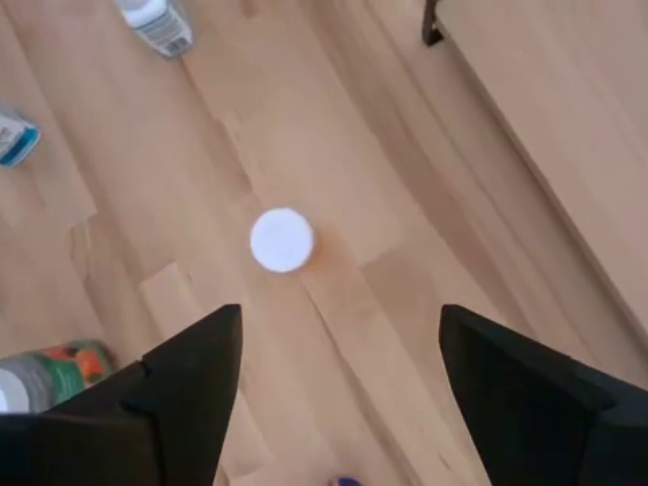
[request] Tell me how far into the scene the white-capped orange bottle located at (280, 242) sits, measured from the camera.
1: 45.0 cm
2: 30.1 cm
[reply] 2
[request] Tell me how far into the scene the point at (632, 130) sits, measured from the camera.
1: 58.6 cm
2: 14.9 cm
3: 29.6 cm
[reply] 3
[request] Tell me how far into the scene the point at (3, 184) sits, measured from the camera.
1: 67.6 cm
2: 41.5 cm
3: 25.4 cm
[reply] 2
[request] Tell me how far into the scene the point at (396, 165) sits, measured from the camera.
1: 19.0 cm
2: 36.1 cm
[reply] 2
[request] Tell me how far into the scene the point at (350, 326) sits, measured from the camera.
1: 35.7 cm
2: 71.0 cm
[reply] 1
